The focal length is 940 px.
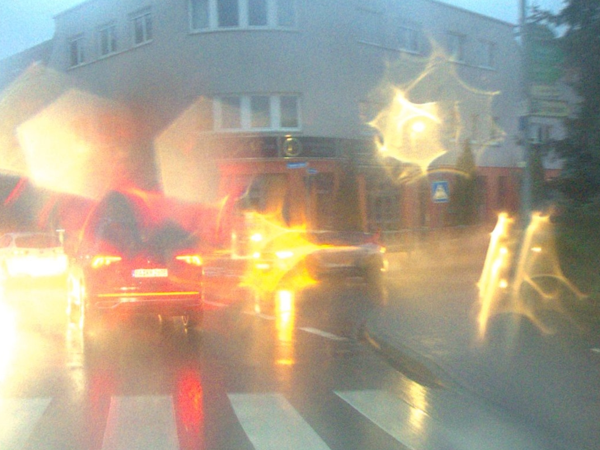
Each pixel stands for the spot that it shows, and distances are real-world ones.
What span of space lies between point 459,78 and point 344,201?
1168 cm

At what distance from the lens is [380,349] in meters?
12.0

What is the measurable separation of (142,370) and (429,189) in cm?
2380

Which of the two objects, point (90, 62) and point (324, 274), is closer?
point (324, 274)

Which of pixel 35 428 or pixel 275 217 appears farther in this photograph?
pixel 275 217

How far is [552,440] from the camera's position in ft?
22.6

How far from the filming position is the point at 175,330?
1344 centimetres

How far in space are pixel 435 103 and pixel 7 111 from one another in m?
21.8

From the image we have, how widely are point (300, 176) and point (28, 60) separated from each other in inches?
903

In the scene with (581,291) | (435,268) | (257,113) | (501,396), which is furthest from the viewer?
(435,268)

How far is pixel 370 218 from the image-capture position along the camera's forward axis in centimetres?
3786

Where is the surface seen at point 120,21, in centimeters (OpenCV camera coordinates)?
(-715, -775, 3800)

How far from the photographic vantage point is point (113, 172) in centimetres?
3886

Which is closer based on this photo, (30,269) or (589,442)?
(589,442)

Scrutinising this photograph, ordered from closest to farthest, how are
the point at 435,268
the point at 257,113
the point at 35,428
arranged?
the point at 35,428 → the point at 257,113 → the point at 435,268

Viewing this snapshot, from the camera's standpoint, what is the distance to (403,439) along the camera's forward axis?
7.02 m

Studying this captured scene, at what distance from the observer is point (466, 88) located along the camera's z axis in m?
43.6

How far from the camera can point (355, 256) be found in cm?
2664

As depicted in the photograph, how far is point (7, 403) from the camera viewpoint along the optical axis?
823 centimetres

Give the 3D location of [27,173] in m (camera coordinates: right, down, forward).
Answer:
(-13.11, -2.39, 46.22)

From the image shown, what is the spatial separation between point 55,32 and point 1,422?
37379mm

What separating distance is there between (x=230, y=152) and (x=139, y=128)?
16.3ft

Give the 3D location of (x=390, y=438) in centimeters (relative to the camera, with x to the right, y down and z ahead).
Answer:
(68, 155, 713)
